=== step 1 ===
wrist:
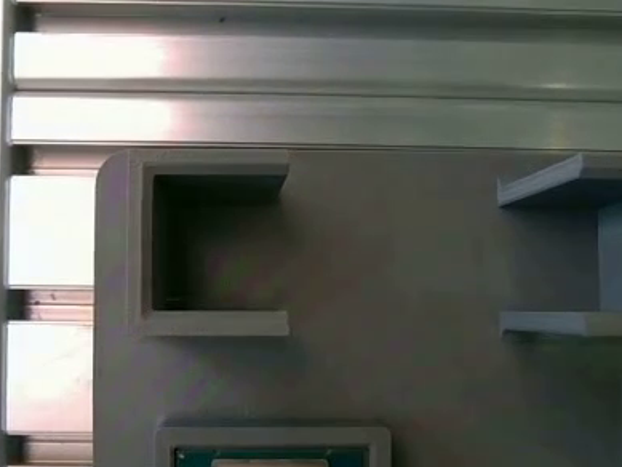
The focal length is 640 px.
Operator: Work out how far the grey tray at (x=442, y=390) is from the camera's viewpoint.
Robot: about 17.1 cm
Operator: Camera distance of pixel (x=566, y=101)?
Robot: about 19.1 cm
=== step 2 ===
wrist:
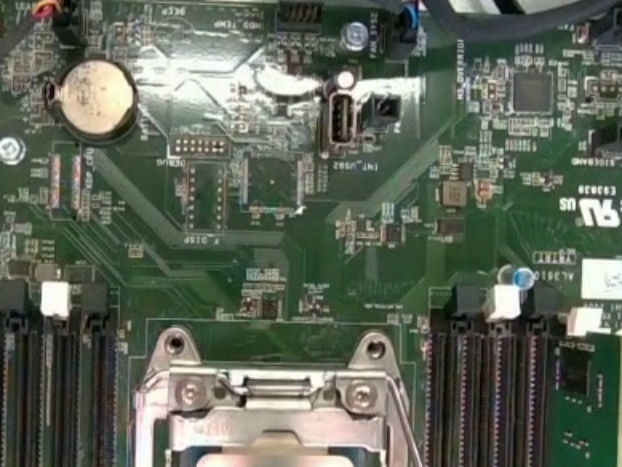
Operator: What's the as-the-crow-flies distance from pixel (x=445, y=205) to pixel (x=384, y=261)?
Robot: about 2.3 cm
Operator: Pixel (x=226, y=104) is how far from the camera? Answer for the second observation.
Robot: about 18.0 cm
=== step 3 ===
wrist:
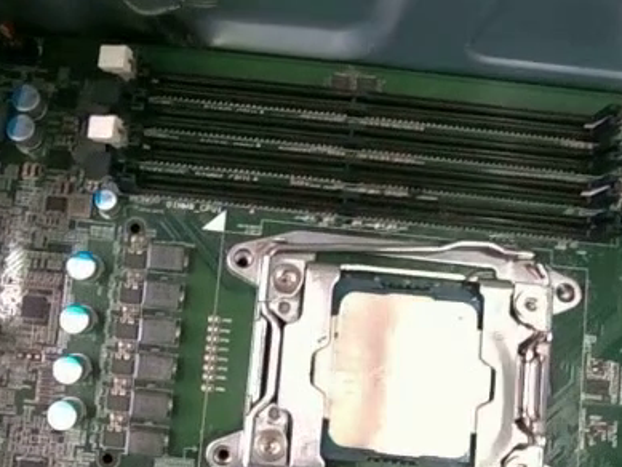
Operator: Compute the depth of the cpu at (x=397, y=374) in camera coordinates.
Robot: about 17.7 cm
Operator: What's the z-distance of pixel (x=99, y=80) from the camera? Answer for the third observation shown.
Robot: about 17.7 cm
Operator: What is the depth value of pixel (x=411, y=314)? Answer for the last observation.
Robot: about 18.0 cm
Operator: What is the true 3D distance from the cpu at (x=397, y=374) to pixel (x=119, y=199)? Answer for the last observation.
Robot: about 9.3 cm
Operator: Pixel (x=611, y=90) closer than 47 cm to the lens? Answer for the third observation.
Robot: yes
